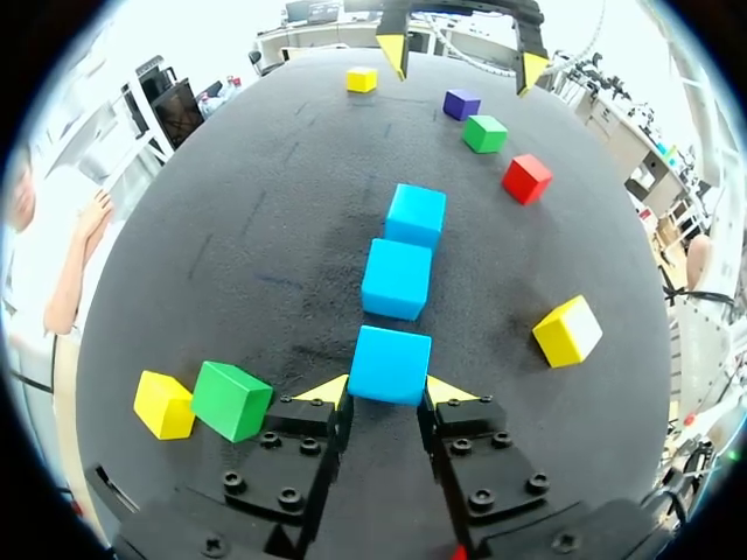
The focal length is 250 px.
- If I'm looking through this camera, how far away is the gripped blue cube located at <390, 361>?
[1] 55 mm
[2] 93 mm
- [2] 93 mm
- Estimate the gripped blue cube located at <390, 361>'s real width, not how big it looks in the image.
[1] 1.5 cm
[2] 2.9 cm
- [2] 2.9 cm
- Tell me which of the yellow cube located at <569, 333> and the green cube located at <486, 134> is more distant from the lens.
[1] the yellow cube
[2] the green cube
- [2] the green cube
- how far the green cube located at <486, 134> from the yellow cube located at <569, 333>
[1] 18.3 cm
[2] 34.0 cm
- [1] 18.3 cm
